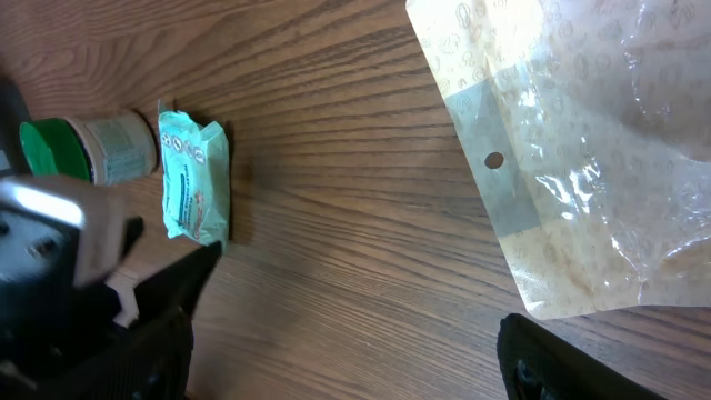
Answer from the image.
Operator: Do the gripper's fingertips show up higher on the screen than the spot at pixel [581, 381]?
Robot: Yes.
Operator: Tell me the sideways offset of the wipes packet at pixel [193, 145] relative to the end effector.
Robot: Probably 12.4 centimetres to the left.
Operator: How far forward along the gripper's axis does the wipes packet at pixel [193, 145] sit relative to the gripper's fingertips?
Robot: It's 19.7 centimetres.
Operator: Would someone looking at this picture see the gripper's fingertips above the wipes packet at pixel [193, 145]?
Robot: No.
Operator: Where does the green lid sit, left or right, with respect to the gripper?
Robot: Looks like left.
